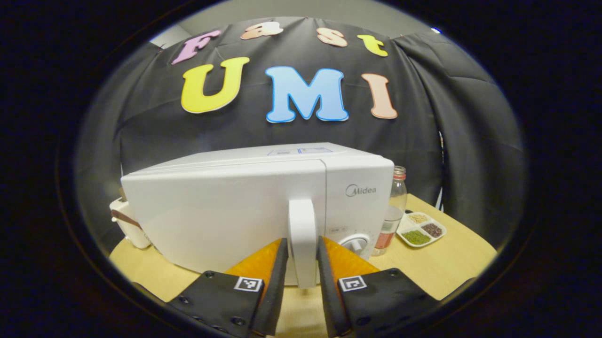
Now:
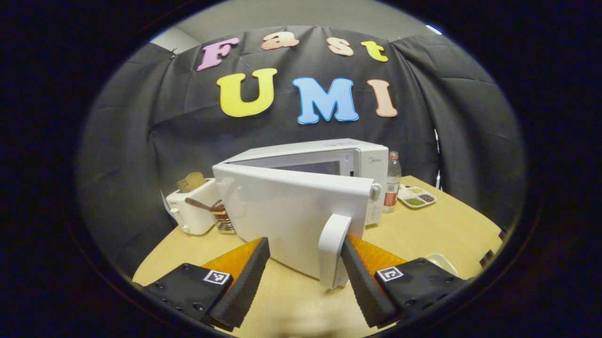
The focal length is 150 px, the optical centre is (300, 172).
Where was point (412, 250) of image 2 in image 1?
hidden
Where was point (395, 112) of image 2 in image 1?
[394, 114]
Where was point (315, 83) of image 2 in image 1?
[294, 73]
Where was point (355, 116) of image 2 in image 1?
[344, 116]
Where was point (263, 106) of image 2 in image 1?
[225, 100]
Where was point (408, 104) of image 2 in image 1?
[410, 105]
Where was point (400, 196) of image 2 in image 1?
[397, 230]
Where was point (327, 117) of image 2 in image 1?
[306, 115]
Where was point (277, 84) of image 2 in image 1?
[247, 75]
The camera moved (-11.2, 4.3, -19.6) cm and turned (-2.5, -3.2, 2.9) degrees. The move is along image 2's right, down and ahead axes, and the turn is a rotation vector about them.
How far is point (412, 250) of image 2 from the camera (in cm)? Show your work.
Same point in image 1: hidden, so can't triangulate
Depth by eye ~ 26.3 cm
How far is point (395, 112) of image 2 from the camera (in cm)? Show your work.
Same point in image 1: (394, 114)
Lens distortion: too large to triangulate
Depth by eye ~ 82.1 cm
